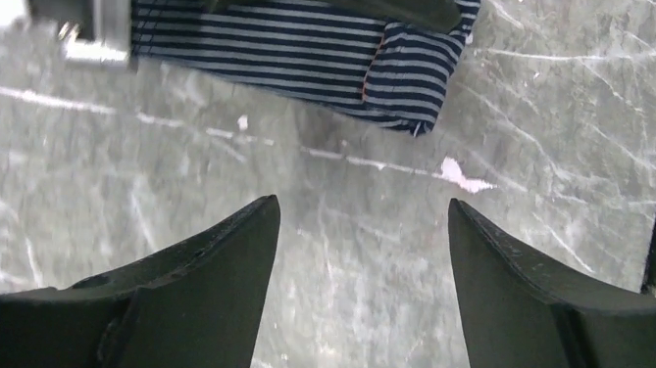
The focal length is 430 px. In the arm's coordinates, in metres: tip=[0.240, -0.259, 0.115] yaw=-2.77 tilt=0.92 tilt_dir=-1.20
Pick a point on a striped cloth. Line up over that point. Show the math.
Striped cloth: pixel (348, 62)
Spot straight below the gripper: (369, 193)
Offset right in the picture: about -0.012 m
Offset up in the picture: about 0.074 m
Picture right, in the arm's axes = (cos(yaw), sin(yaw)) = (cos(-2.77), sin(-2.77)) = (-0.932, -0.363)
Picture up, in the arm's axes = (-sin(yaw), cos(yaw)) = (0.363, -0.932)
Move = offset right * picture right + offset up * picture up = -0.012 * (-0.932, -0.363) + 0.074 * (0.363, -0.932) = (0.038, -0.065) m
Goal = tip + move = (0.240, -0.259) + (0.038, -0.065) = (0.278, -0.324) m
Distance to move = sqrt(0.038^2 + (-0.065)^2) = 0.075 m
Lined up to begin with (within 0.02 m)? 0.075 >= 0.02, so no
